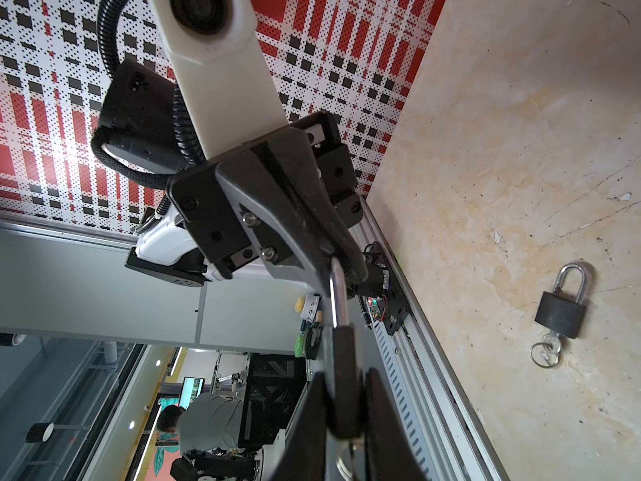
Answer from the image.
Operator: Give the depth of the spot at pixel 597,310 relative to the camera. Reply in plain English.
Robot: Estimated at 20.2cm.
Operator: Distance of the spot at pixel 597,310 relative to the spot at pixel 596,75? Reply in plain English.
Robot: Around 20.4cm, point to point.
Operator: Compute the norm of the vector from the spot at pixel 381,61 to the spot at pixel 334,139. Reply in plain English.
Robot: I'd say 58.1cm.
Operator: Which is closer: the spot at pixel 381,61, the spot at pixel 627,123? Reply in plain English.
Robot: The spot at pixel 627,123 is the nearer one.
Operator: Quick one: depth of the spot at pixel 334,139? Reply in plain English.
Robot: Its depth is about 16.5cm.
Operator: whats closer to the camera the spot at pixel 596,75 or the spot at pixel 341,427
Reply in plain English.
Robot: Closer: the spot at pixel 341,427
Operator: From the camera, how far is the spot at pixel 148,101? Reply in plain English.
Robot: Estimated at 18.2cm.
